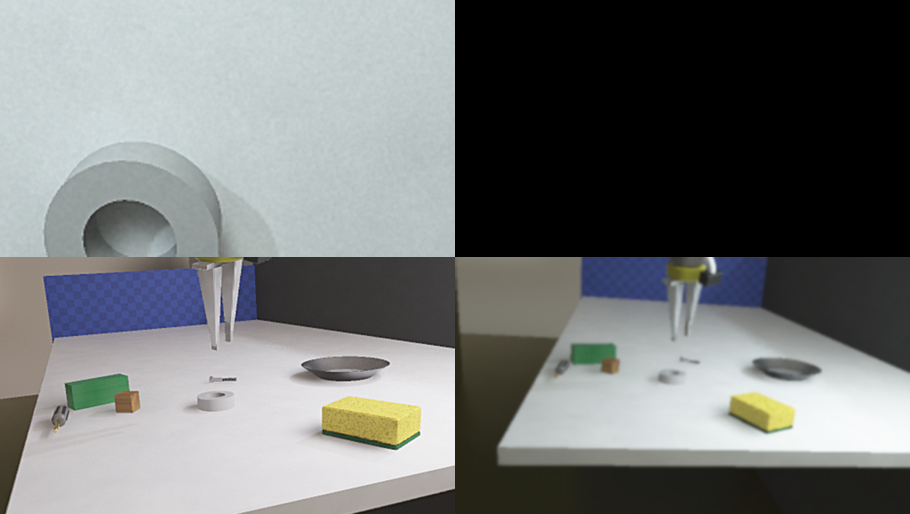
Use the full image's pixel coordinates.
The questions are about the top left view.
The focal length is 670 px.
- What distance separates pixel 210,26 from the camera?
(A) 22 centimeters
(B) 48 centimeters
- (A) 22 centimeters
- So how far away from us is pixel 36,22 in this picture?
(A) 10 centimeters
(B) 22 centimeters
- (B) 22 centimeters
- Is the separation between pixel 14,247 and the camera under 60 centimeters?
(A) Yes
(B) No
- (A) Yes
